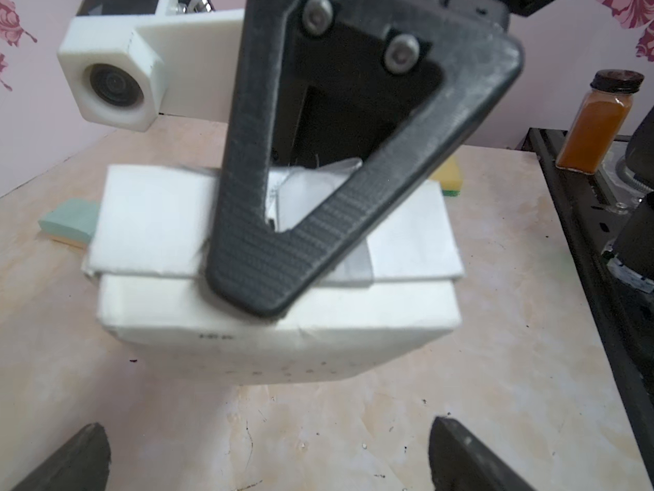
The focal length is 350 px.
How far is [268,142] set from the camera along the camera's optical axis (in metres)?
0.069

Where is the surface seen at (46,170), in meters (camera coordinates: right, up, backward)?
(-0.463, 0.117, -0.500)

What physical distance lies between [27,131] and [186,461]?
1.788 feet

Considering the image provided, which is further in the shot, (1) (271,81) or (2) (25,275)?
(2) (25,275)

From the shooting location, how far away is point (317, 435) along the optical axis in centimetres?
23.5

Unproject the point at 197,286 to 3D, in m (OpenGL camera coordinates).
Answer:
(-0.026, -0.008, -0.067)

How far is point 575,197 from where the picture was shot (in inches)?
18.62

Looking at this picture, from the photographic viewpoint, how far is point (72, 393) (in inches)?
9.16

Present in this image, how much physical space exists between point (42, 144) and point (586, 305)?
72.7cm

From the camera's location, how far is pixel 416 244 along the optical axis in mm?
77

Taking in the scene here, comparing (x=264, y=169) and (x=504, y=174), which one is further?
(x=504, y=174)

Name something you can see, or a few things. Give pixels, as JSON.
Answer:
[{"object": "white box", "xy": [276, 344]}]

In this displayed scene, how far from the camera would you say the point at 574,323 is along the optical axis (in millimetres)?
330

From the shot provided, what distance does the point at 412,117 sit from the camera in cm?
7.7

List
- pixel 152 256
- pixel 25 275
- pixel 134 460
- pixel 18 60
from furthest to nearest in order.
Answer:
pixel 18 60 > pixel 25 275 > pixel 134 460 > pixel 152 256

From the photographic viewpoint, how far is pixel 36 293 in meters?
0.298

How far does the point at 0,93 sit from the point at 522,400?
0.700 meters

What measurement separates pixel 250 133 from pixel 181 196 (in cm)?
2.0
